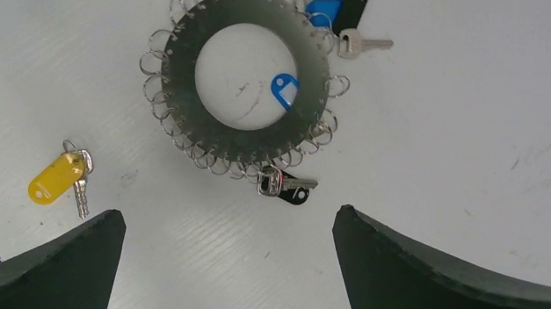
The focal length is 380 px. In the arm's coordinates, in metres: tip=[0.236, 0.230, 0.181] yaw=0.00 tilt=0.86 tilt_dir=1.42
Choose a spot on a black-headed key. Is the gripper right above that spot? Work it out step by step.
Black-headed key: at (286, 187)
Going straight down, the gripper lands at: (196, 186)
Offset right in the picture ≈ 0.075 m
Offset up in the picture ≈ -0.002 m
Picture right, in the arm's axes = (cos(yaw), sin(yaw)) = (cos(0.00), sin(0.00)) = (1.000, 0.000)
Picture up, in the arm's axes = (-sin(yaw), cos(yaw)) = (0.000, 1.000)
Move = offset right * picture right + offset up * picture up = 0.075 * (1.000, 0.000) + (-0.002) * (0.000, 1.000) = (0.075, -0.002) m
Target = tip + move = (0.236, 0.230) + (0.075, -0.002) = (0.311, 0.228) m
Length of the move = sqrt(0.075^2 + (-0.002)^2) = 0.075 m
Lined up (within 0.02 m)? 0.075 >= 0.02, so no
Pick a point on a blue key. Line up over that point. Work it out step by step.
Blue key: at (322, 10)
Going straight down, the gripper lands at: (196, 186)
Offset right in the picture ≈ 0.106 m
Offset up in the picture ≈ 0.147 m
Picture right, in the arm's axes = (cos(yaw), sin(yaw)) = (cos(0.00), sin(0.00)) = (1.000, 0.000)
Picture up, in the arm's axes = (-sin(yaw), cos(yaw)) = (0.000, 1.000)
Move = offset right * picture right + offset up * picture up = 0.106 * (1.000, 0.000) + 0.147 * (0.000, 1.000) = (0.106, 0.147) m
Target = tip + move = (0.236, 0.230) + (0.106, 0.147) = (0.342, 0.377) m
Length of the move = sqrt(0.106^2 + 0.147^2) = 0.181 m
Lined up already (within 0.02 m)? 0.181 >= 0.02, so no
